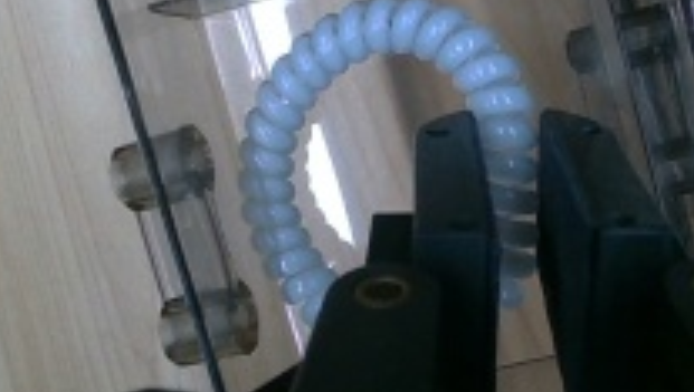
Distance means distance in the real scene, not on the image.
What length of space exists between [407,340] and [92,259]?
16.0 centimetres

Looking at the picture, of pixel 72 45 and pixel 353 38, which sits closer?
pixel 353 38

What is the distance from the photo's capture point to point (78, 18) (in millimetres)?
196

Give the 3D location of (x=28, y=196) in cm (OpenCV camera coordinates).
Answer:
(-8.3, -0.1, 20.7)

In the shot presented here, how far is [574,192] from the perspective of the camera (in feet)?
0.262

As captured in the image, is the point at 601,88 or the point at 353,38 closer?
the point at 353,38

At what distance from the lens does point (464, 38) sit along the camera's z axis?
91mm

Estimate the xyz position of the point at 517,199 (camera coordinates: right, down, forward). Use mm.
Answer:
(24, 0, 99)

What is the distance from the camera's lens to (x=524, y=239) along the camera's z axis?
0.100 meters

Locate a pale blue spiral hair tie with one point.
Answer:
(290, 135)

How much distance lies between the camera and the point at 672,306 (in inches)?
2.57

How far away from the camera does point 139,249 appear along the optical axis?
206 millimetres

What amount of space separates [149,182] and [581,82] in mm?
115

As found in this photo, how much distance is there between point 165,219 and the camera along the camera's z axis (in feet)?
0.369

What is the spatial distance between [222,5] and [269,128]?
0.096 m

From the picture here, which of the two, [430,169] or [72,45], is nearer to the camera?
[430,169]

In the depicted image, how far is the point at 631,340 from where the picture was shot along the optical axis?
75 mm

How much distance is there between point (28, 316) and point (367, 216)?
0.315 ft
